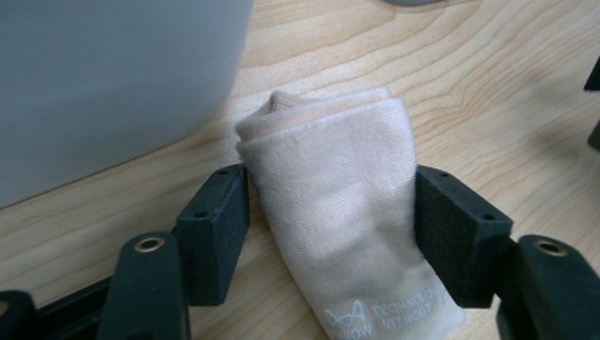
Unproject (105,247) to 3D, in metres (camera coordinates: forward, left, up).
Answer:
(0.095, 0.061, -0.024)

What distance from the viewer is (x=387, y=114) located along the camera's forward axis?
3.18 inches

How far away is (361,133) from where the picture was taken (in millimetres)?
80

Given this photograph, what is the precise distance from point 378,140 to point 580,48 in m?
0.25

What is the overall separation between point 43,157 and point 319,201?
0.229 feet

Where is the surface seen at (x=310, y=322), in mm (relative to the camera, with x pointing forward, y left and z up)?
(105, -4, -52)

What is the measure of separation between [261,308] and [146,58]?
8.1cm

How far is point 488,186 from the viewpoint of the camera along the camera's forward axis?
15.1 cm

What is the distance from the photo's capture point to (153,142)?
0.10 metres

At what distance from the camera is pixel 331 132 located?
0.253 ft

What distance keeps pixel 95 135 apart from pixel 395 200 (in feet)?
0.27

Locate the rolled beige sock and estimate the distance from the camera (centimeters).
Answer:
(340, 213), 7.9 centimeters

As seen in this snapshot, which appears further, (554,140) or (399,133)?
(554,140)

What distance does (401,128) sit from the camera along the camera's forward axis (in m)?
0.08

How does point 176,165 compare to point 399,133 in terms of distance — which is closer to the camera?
point 399,133

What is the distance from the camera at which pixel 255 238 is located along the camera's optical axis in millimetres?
110

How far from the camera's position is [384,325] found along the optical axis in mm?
81

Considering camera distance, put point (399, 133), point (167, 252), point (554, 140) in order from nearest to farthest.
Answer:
1. point (167, 252)
2. point (399, 133)
3. point (554, 140)
